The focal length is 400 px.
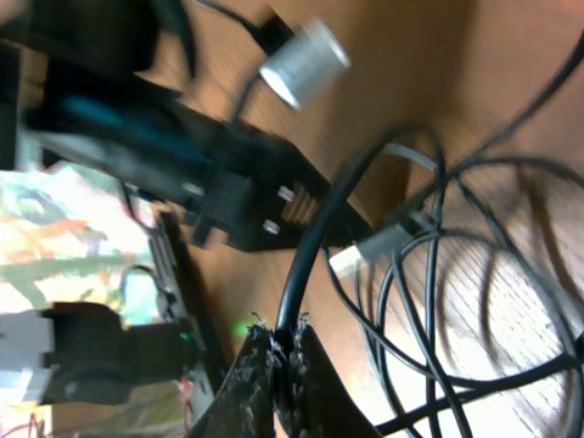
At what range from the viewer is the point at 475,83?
217 millimetres

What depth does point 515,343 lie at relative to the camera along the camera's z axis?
7.66 inches

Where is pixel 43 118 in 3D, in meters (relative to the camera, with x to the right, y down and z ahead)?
(-0.127, -0.051, 0.194)

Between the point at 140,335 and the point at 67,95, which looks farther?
the point at 140,335

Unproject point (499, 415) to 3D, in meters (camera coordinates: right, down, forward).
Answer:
(0.102, 0.097, 0.198)

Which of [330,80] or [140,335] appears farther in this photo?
[140,335]

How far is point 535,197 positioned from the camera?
7.50 inches

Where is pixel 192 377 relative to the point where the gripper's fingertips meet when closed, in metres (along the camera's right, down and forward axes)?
(-0.099, 0.131, 0.311)

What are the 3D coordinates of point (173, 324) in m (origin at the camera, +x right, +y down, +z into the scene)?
(-0.131, 0.116, 0.429)

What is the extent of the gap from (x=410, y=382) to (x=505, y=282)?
0.277 ft

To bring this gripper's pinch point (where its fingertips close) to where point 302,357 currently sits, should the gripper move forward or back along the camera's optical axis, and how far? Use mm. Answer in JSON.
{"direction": "back", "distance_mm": 18}

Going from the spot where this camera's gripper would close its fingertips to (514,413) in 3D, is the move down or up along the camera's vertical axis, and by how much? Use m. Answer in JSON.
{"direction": "down", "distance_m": 0.059}

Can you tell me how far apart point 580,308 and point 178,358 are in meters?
0.350

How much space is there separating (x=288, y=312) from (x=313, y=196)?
0.458 feet

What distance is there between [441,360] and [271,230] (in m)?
0.119

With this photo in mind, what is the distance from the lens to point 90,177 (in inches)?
34.92

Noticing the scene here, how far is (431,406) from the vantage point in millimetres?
225

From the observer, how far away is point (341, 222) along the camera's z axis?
0.769 ft

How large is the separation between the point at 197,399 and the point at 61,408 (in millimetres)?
126

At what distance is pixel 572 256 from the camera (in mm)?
178

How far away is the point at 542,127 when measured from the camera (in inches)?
7.49

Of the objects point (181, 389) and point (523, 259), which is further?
point (181, 389)

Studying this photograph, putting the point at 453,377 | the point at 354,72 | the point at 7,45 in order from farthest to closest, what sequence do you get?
1. the point at 354,72
2. the point at 453,377
3. the point at 7,45

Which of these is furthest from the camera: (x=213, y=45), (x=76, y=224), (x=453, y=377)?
(x=76, y=224)

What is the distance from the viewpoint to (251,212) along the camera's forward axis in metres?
0.213

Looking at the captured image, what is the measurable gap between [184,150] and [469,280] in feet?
0.544

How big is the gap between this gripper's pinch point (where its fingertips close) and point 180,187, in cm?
13.7
